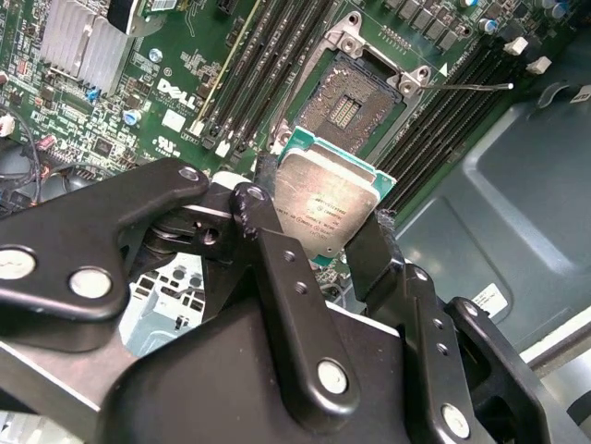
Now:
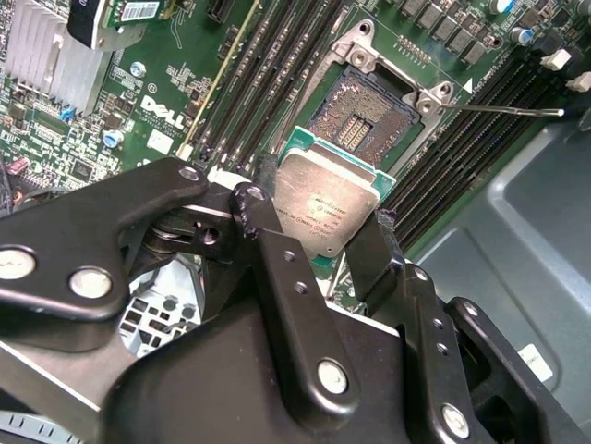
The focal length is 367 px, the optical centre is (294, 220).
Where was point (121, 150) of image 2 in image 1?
[139, 128]
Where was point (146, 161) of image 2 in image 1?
[160, 139]
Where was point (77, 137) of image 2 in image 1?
[99, 116]
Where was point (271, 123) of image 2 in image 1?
[272, 103]
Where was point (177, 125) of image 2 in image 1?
[189, 105]
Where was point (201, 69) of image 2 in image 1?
[211, 55]
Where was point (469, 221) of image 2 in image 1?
[447, 191]
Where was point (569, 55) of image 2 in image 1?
[526, 42]
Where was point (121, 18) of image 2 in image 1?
[151, 9]
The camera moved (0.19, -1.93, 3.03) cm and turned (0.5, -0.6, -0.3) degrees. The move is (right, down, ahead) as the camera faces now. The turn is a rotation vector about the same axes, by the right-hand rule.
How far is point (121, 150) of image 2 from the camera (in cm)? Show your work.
Match in image 1: (139, 128)
Lens distortion: small
Corrected for the turn = (139, 128) rotated by (-0.5, 0.6, 0.3) degrees = (144, 131)
Shift in x = 144 - 121 = 23 px
Pixels from centre = 144 - 294 = -150 px
Depth = (focal length * move right - pixels from centre * move ahead) / shift = (367 * 0.19 - (-150) * 3.03) / 23 = (69.73 - (-454.5)) / 23 = 524.23 / 23 = 22.8 cm
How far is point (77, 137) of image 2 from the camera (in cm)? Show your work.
Match in image 1: (99, 116)
Lens distortion: small
Corrected for the turn = (99, 116) rotated by (-0.5, 0.6, 0.3) degrees = (105, 119)
Shift in x = 105 - 77 = 28 px
Pixels from centre = 105 - 294 = -189 px
Depth = (focal length * move right - pixels from centre * move ahead) / shift = (367 * 0.19 - (-189) * 3.03) / 28 = (69.73 - (-572.67)) / 28 = 642.4 / 28 = 22.9 cm
